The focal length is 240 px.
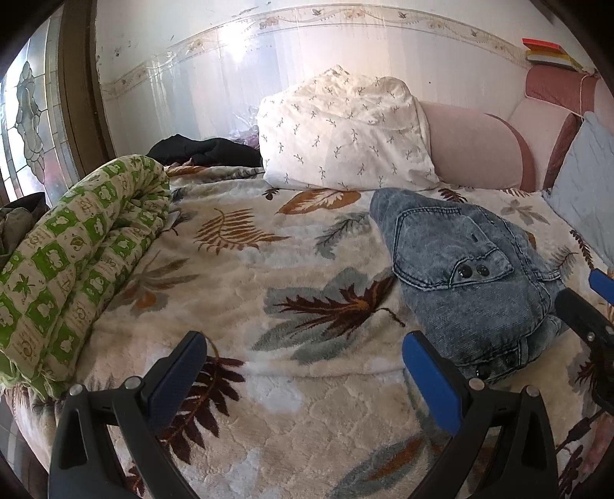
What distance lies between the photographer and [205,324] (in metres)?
0.22

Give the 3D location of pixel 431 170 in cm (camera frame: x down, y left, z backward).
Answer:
(-18.4, -25.4, -39.2)

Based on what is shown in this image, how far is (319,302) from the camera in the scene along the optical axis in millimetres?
238

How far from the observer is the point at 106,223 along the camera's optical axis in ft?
0.79

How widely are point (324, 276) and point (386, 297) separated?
0.243ft

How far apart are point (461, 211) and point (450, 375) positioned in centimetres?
24.5

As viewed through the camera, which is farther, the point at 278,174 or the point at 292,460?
the point at 278,174

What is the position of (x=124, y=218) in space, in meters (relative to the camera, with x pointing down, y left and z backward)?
(-0.075, 0.302, -0.310)

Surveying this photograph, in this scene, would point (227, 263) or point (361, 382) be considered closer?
point (361, 382)

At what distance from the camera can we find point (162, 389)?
0.06m

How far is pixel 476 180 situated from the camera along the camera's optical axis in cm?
46.6

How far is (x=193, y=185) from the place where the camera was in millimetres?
482

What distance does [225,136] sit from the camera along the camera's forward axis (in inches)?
30.96

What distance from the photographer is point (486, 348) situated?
0.406ft

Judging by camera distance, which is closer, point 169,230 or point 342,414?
point 342,414

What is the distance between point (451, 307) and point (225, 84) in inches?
36.95

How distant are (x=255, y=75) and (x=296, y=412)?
92.1cm

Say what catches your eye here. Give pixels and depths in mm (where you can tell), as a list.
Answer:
- pants (472, 276): 164 mm
- rolled green-checked quilt (69, 261)
